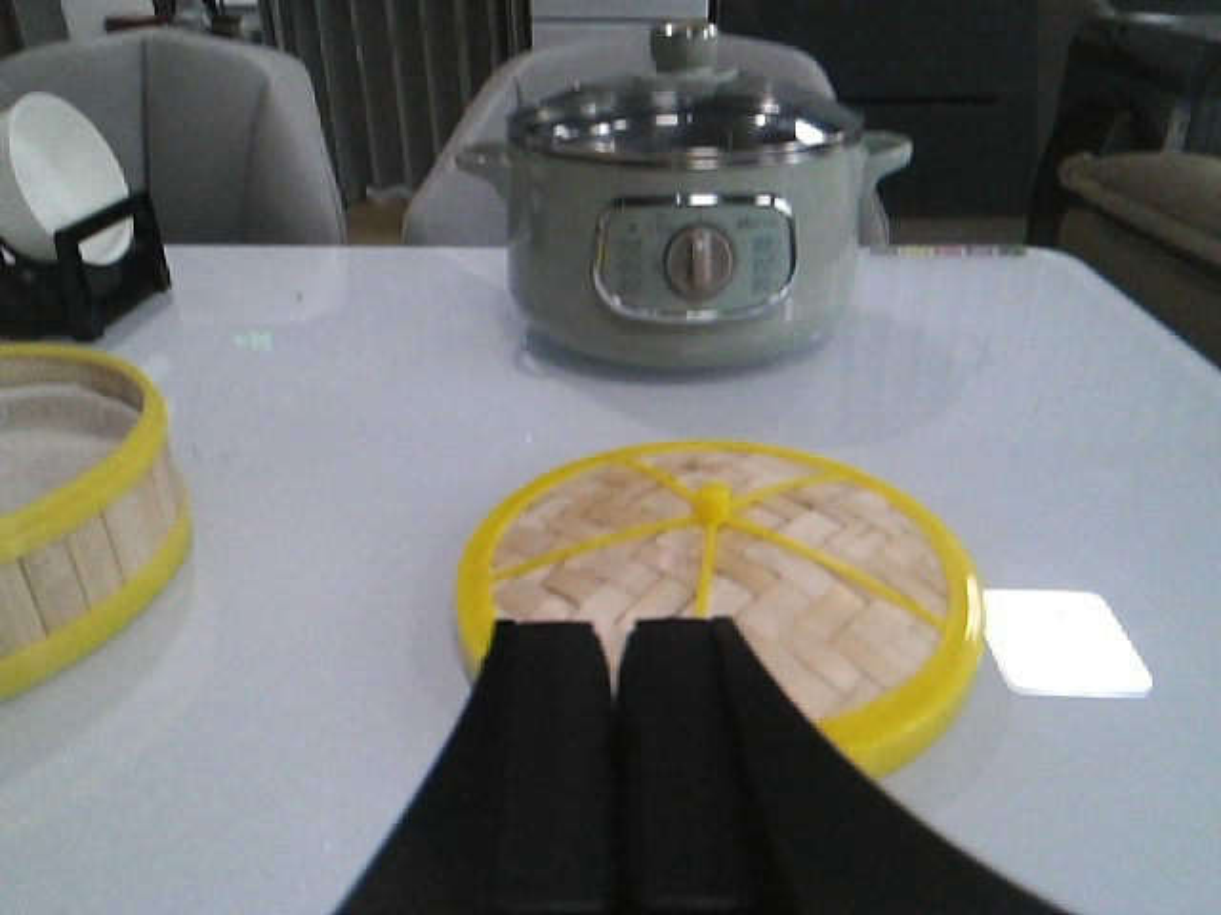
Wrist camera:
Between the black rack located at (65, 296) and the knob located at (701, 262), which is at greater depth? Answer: The black rack.
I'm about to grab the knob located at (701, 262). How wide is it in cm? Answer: 4.0 cm.
